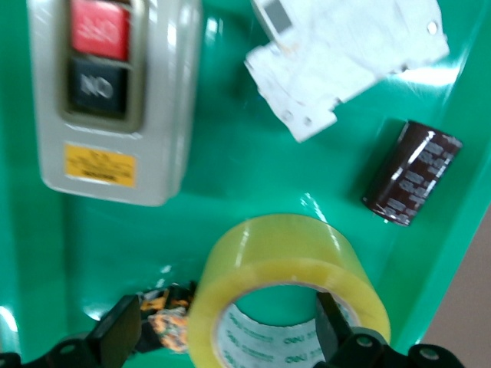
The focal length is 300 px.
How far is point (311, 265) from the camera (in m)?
0.146
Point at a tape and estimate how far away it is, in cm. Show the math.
Pixel: (273, 251)
Edge pixels: (197, 291), (374, 291)
Apparent span = 374 - 197 = 177 px
Physical span ≈ 9.2 cm
Depth = focal length * physical span / apparent span = 300 * 9.2 / 177 = 15.6 cm
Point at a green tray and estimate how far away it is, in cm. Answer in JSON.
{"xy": [75, 253], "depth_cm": 20.1}
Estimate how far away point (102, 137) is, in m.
0.121
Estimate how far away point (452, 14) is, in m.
0.144
